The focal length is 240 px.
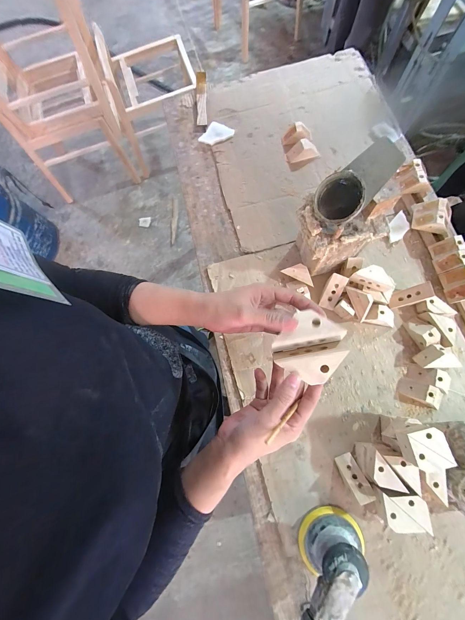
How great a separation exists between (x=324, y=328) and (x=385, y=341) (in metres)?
0.373

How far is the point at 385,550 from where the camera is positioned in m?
0.448

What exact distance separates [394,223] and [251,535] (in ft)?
4.681

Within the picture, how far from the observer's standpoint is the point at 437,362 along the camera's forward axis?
19.47 inches

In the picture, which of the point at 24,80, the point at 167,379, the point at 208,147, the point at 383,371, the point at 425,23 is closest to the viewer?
the point at 167,379

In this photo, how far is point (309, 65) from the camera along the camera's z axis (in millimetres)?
790

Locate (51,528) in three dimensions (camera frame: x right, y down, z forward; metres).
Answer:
(-0.109, 0.132, 0.145)

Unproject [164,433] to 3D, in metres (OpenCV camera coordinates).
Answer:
(-0.083, 0.151, 0.295)

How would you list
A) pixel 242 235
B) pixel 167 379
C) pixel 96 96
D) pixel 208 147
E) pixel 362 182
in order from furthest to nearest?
pixel 96 96
pixel 208 147
pixel 242 235
pixel 362 182
pixel 167 379

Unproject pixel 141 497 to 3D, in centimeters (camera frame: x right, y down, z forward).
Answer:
(-6.8, 14.0, 18.0)

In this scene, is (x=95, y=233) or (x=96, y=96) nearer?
(x=96, y=96)

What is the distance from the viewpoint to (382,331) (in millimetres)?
558

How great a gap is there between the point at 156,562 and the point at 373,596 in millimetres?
465

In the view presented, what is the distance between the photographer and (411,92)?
1.629m

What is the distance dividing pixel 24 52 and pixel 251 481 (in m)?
2.276

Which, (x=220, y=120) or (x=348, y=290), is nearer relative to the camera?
(x=348, y=290)

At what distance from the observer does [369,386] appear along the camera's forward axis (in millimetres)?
526

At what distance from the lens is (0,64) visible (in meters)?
1.369

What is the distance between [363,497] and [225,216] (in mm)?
677

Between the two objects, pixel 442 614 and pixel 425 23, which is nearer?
pixel 442 614

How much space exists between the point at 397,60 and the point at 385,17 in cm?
25.6

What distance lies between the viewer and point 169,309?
329 mm

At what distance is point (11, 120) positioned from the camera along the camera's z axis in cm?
125.2
